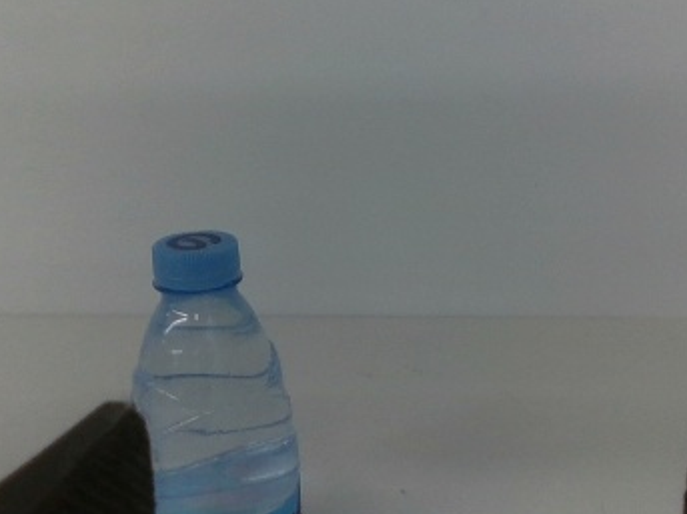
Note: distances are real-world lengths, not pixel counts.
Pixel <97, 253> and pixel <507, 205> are 31 cm apart.
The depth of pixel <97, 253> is 69 cm.
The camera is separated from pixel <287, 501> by 35 cm.
